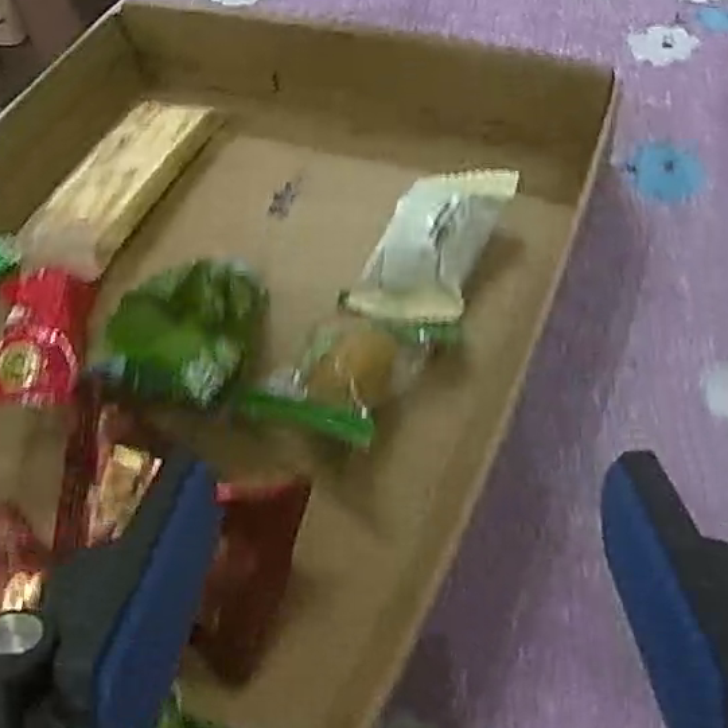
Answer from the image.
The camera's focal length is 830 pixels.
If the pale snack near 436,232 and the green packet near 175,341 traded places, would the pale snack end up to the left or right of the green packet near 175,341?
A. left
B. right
A. left

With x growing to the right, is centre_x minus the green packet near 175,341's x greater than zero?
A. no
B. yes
B. yes

